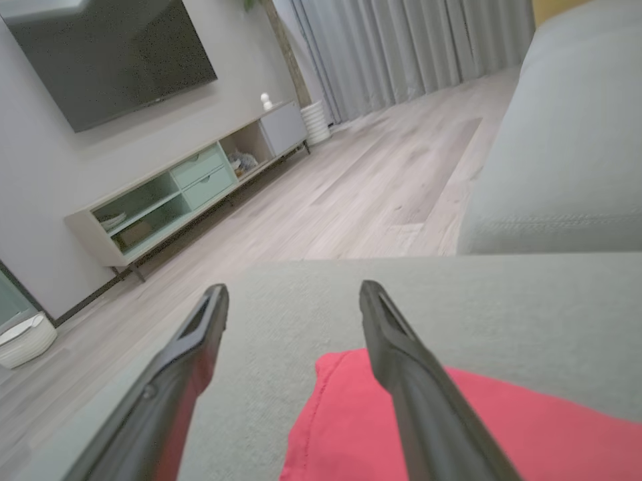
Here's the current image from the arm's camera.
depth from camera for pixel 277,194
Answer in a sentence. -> In this image, the depth of pixel 277,194 is roughly 2405 mm.
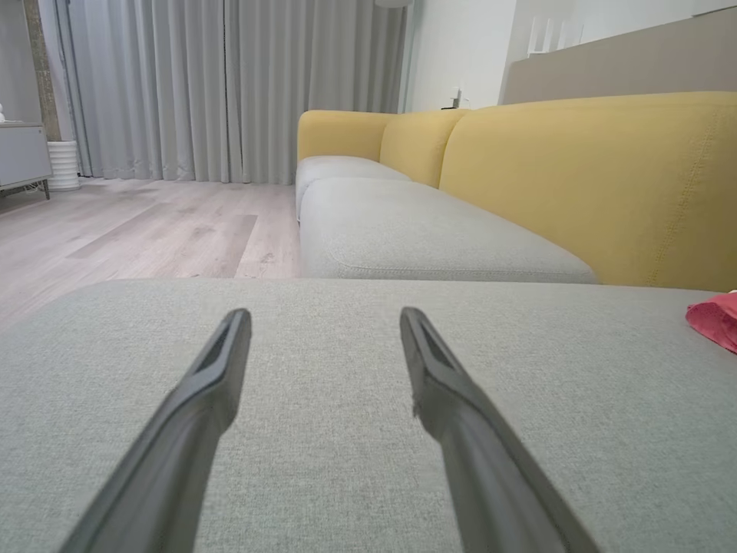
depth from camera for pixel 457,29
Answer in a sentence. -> In this image, the depth of pixel 457,29 is roughly 2371 mm.
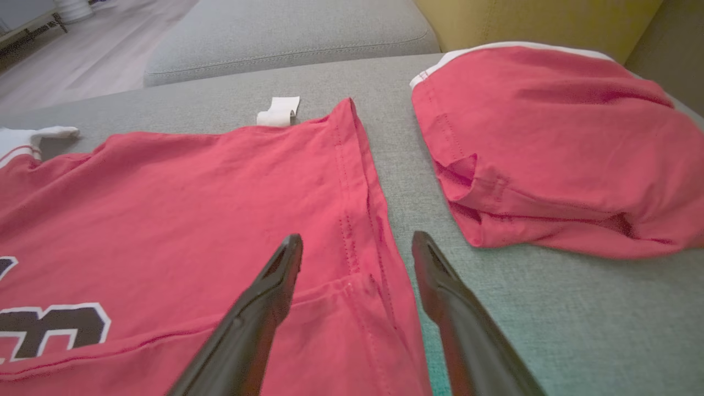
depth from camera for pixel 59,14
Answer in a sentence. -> In this image, the depth of pixel 59,14 is roughly 2071 mm.
